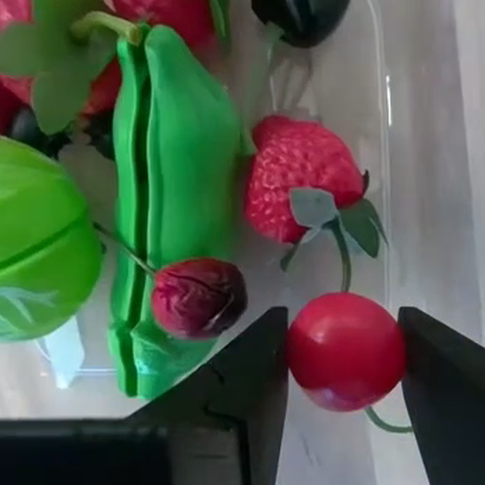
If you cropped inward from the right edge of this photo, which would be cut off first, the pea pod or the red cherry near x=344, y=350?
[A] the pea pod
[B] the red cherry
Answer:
B
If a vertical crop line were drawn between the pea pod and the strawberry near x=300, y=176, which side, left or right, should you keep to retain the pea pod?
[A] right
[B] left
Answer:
B
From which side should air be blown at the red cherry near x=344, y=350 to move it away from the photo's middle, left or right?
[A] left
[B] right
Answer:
A
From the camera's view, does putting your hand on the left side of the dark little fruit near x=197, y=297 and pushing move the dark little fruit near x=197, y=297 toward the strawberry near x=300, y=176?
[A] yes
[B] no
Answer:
A
